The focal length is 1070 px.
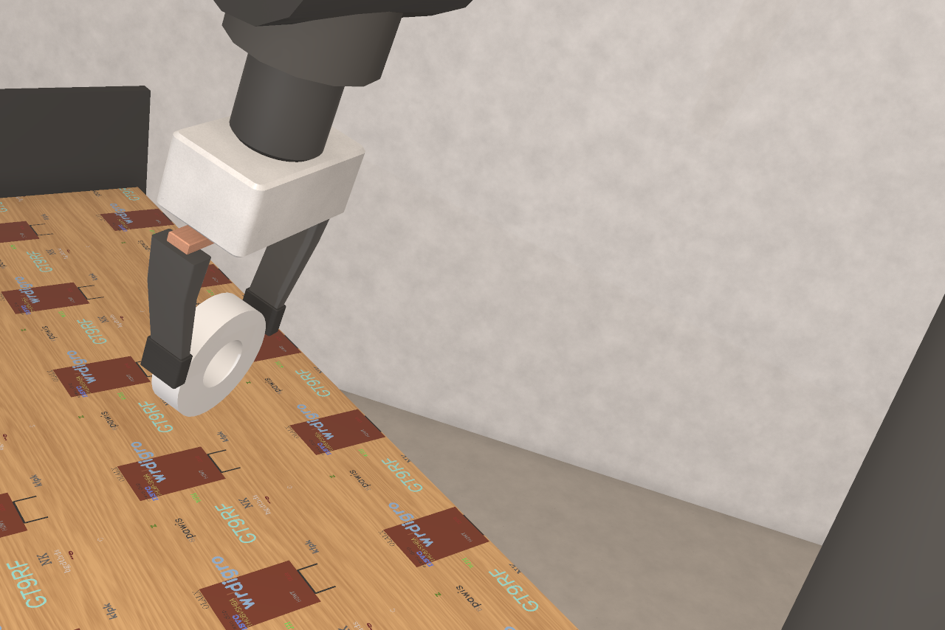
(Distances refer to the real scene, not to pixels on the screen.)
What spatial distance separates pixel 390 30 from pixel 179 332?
0.184 meters

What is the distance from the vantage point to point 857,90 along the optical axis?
6.990 ft

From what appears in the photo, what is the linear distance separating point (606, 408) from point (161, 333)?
6.886ft

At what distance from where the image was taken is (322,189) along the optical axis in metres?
0.543

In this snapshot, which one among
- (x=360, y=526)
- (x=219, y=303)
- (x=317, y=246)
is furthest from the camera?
(x=317, y=246)

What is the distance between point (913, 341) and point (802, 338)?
22.8cm

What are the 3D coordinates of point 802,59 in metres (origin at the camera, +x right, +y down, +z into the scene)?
(0.660, -0.511, 2.136)

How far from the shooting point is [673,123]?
7.417 ft

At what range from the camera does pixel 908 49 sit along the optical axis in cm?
207.4

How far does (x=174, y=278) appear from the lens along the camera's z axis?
0.516m

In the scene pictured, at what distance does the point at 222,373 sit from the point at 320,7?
0.834 ft

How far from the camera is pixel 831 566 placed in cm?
35.3

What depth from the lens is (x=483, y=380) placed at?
264.7 cm

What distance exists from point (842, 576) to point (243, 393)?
78.4cm

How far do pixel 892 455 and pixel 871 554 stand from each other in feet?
0.108

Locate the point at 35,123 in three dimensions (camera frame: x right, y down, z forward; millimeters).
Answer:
(-538, -236, 1316)

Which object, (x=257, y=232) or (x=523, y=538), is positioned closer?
(x=257, y=232)

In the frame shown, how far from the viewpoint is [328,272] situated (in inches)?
104.38

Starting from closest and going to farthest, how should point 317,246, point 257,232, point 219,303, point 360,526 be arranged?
1. point 257,232
2. point 219,303
3. point 360,526
4. point 317,246

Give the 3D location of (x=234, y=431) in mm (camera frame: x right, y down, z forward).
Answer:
(-221, 108, 992)

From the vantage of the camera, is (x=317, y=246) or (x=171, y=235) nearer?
(x=171, y=235)

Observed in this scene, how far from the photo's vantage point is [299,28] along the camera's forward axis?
46.3 centimetres
